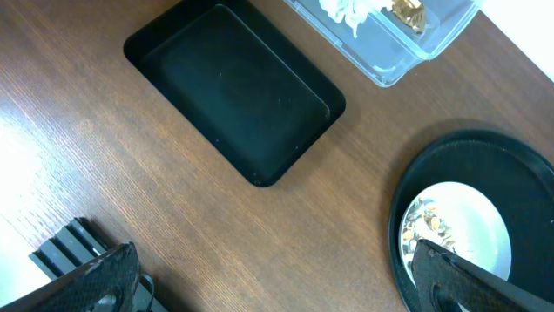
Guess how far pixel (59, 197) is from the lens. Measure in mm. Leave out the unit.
356
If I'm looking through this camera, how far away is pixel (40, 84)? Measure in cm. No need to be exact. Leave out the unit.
38
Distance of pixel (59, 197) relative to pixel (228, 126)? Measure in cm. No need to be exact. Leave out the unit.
23
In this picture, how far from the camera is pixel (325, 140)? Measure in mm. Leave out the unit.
436
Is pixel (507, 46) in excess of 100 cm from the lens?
No
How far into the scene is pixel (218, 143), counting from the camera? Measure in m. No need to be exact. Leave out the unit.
0.40
